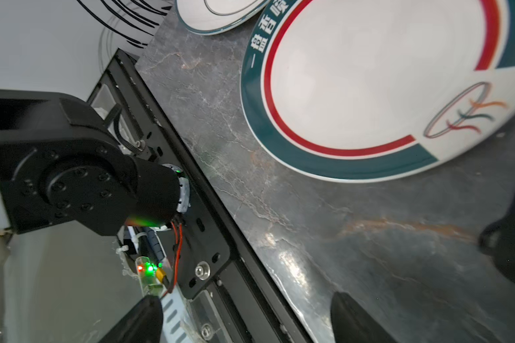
How far in front of the tool tip does the plate @ x=388, y=70 sit along the gripper's axis, ignoring sideways offset? Round it. Answer in a sentence.
=> The approach-axis offset between the TCP and the plate @ x=388, y=70 is 12 cm.
Estimate how far the plate @ x=388, y=70 sits to the left or right of the gripper tips. Round it. Answer in a sentence.
=> In the left-right direction, the plate @ x=388, y=70 is displaced from the claw by 11 cm to the right.
In this camera frame, is the plate @ x=388, y=70 above or below where the gripper is pointing, i.e. should it move up or down? Answer in a sentence.
=> Pointing the TCP at the plate @ x=388, y=70 means moving it in the image up.
